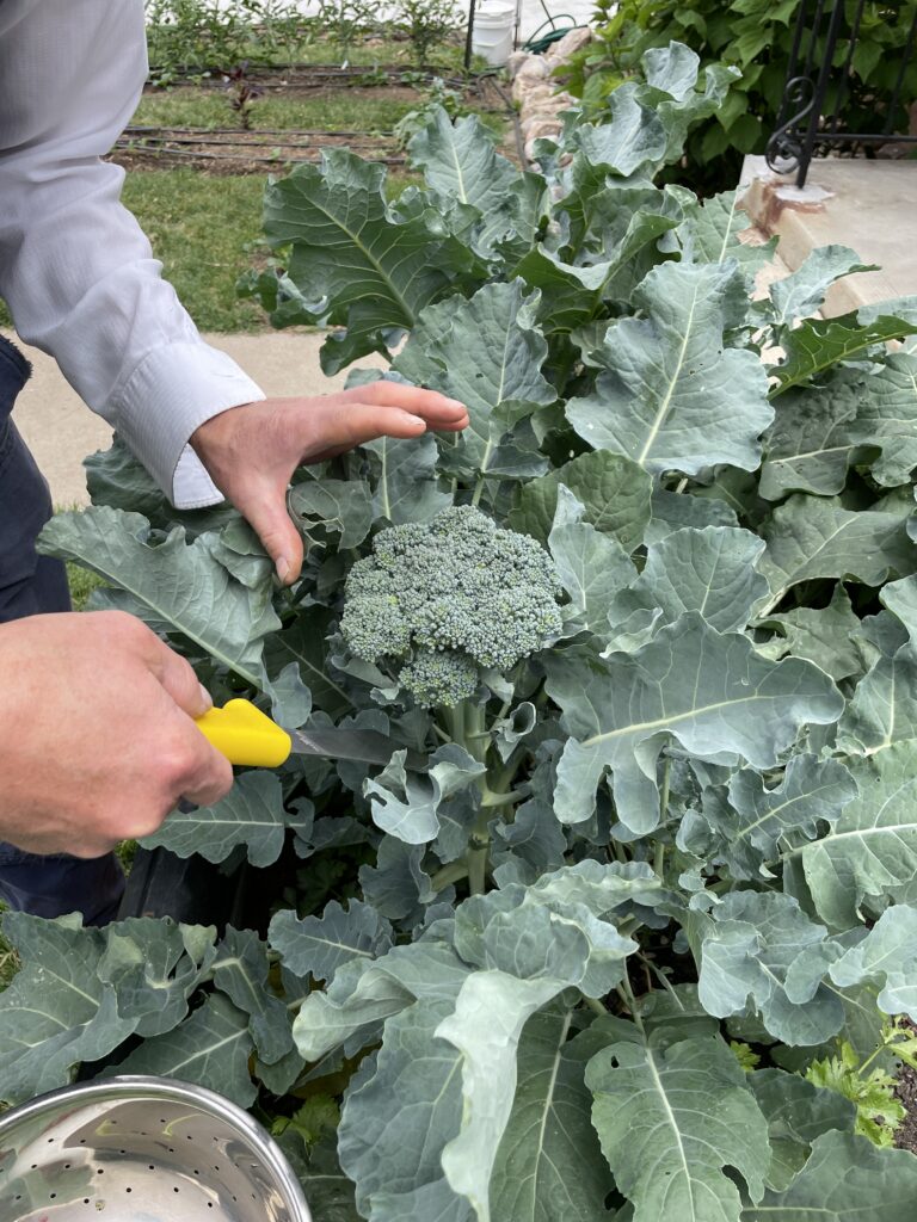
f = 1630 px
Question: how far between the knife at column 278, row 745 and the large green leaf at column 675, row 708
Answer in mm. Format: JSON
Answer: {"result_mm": 249}

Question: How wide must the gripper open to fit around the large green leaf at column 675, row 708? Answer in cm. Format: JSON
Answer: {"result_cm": 11.4}

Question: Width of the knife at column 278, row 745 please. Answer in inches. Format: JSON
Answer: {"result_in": 1.0}

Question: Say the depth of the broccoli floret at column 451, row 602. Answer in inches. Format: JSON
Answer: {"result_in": 40.6}

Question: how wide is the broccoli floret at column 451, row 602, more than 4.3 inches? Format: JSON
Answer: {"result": true}

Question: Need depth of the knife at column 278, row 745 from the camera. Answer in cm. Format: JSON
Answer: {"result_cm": 100.8}

